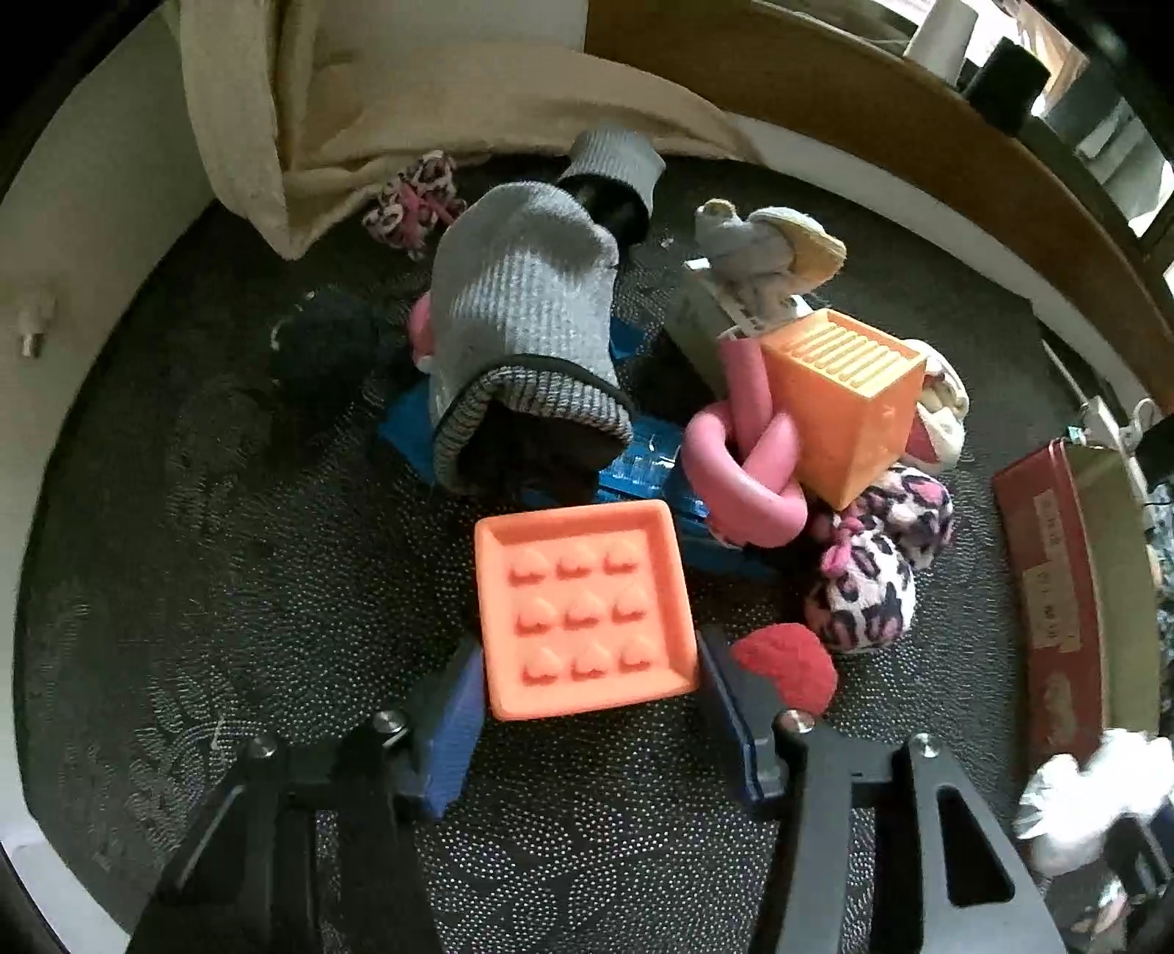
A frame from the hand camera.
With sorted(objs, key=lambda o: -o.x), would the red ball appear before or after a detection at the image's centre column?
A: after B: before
B
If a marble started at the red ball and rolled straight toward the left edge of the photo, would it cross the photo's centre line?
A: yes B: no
A
